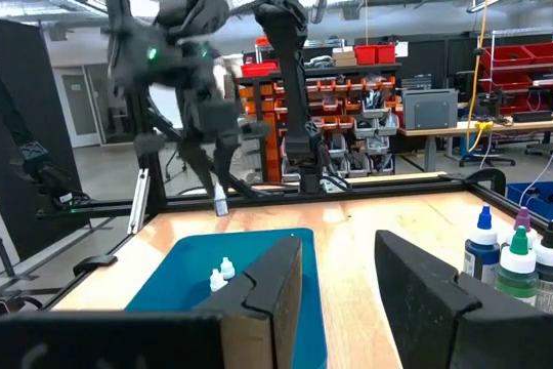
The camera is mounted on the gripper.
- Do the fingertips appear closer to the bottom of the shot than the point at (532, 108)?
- Yes.
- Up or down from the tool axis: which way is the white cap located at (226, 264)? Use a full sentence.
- To aim directly at the white cap located at (226, 264), the end effector must shift, in its own frame, down.
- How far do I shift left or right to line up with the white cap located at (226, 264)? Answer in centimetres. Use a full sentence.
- The left-right offset of the white cap located at (226, 264) with respect to the end effector is 12.3 cm left.
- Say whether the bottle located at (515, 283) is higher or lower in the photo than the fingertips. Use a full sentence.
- The bottle located at (515, 283) is lower in the photo.
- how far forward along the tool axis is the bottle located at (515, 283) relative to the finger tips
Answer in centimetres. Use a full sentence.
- The gripper's remaining advance to be level with the bottle located at (515, 283) is 14.9 cm.
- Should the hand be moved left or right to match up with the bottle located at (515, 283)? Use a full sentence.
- The bottle located at (515, 283) lies to the gripper's right.
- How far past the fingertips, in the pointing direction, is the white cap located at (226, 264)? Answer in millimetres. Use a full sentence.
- The remaining forward travel before the fingers are even with the white cap located at (226, 264) is 282 mm.
